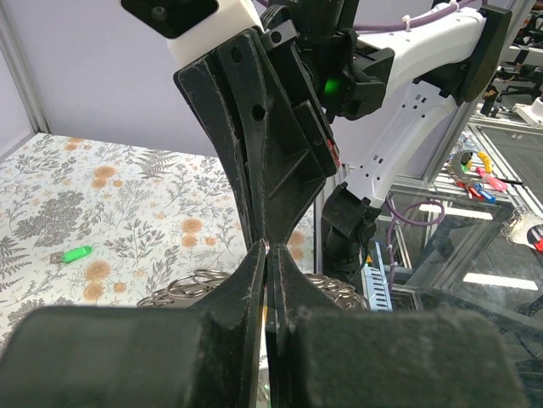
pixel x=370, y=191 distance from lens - 51 centimetres
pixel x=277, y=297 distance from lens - 9 centimetres
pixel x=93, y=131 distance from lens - 87 centimetres
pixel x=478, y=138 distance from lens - 111 centimetres
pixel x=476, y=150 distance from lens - 103 centimetres
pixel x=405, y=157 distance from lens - 50 centimetres
